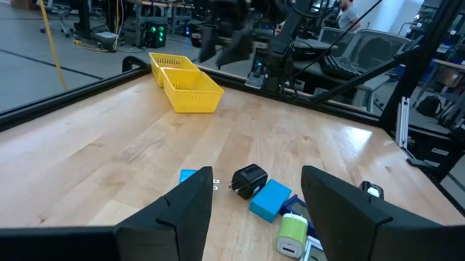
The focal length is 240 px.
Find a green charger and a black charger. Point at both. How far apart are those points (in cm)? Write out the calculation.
Green charger: pixel (294, 224), depth ~ 25.8 cm
Black charger: pixel (251, 176), depth ~ 31.5 cm
Difference across the image ~ 6.1 cm
Depth difference = 31.5 - 25.8 = 5.7 cm
Straight-line distance = sqrt(difference across the image**2 + depth difference**2) = sqrt(6.1**2 + 5.7**2) = 8.3 cm
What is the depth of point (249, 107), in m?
0.620
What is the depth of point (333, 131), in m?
0.597
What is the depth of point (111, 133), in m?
0.389
